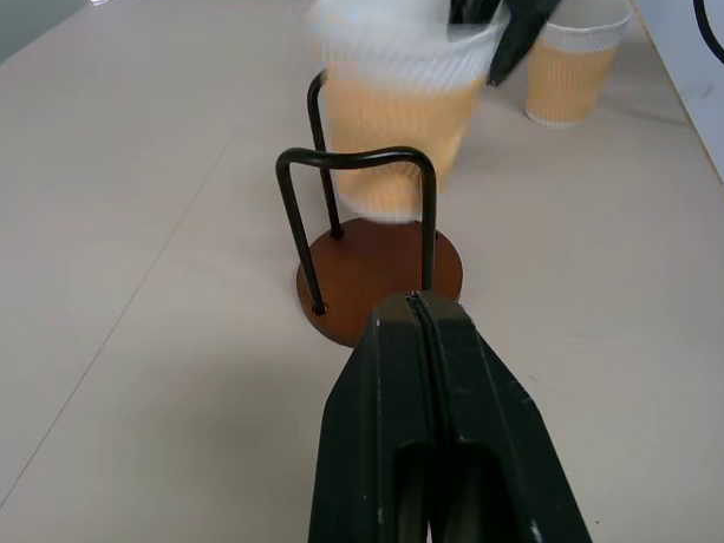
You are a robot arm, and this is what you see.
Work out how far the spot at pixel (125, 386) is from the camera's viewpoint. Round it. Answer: ~27 cm
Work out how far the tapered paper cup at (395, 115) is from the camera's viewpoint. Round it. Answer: ~19 cm
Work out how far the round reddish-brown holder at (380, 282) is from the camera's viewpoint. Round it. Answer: ~29 cm
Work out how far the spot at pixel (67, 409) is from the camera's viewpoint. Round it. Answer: ~27 cm
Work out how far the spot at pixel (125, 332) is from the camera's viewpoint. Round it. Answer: ~30 cm
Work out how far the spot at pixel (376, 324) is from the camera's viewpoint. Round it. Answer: ~8 cm
